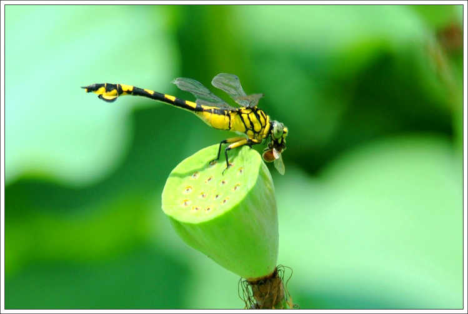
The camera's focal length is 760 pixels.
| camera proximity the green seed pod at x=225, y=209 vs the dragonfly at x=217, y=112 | green seed pod |
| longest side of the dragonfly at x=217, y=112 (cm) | 7.4 |
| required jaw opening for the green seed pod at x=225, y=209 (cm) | 4.5 |
